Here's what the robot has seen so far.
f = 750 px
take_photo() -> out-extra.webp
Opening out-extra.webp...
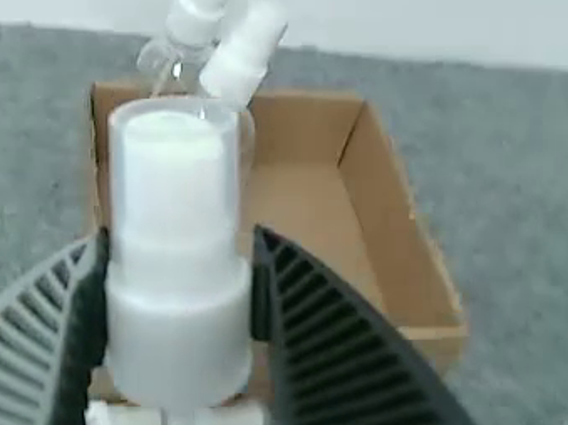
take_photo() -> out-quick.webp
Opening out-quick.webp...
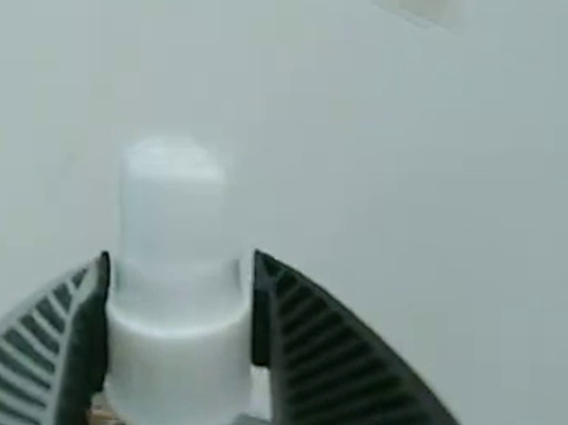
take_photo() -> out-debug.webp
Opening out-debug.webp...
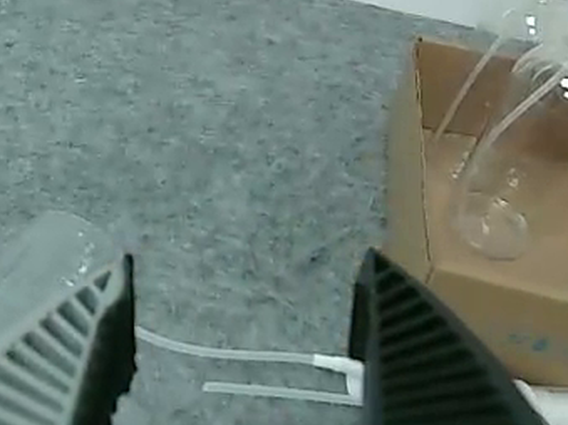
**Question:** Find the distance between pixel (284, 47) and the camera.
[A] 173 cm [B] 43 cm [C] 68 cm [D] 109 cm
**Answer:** [B] 43 cm

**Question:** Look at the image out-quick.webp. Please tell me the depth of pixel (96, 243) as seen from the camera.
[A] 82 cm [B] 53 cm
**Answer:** [B] 53 cm

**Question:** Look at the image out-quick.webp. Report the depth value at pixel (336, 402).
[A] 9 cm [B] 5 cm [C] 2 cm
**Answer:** [A] 9 cm

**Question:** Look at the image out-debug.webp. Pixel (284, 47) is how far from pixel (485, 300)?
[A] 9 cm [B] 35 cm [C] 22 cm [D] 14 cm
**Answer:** [C] 22 cm

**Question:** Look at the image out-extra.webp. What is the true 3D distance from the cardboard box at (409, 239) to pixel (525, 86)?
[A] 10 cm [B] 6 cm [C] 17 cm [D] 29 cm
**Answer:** [D] 29 cm

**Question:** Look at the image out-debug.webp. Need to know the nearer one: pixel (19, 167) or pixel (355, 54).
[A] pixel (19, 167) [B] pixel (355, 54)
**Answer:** [A] pixel (19, 167)

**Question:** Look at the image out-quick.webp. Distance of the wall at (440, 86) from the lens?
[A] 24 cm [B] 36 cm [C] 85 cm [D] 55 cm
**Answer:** [D] 55 cm

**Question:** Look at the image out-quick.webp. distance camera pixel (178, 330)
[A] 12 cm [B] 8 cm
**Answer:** [A] 12 cm

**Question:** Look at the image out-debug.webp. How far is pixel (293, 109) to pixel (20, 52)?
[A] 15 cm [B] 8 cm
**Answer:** [A] 15 cm

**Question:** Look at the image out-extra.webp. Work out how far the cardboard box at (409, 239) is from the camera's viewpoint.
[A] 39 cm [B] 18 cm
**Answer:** [A] 39 cm

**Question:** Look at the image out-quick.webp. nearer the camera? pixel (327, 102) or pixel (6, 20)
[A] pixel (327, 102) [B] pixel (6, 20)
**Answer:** [B] pixel (6, 20)

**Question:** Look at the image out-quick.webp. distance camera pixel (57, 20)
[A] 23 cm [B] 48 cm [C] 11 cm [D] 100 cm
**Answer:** [B] 48 cm

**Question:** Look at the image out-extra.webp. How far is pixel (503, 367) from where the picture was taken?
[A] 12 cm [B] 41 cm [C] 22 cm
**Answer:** [B] 41 cm

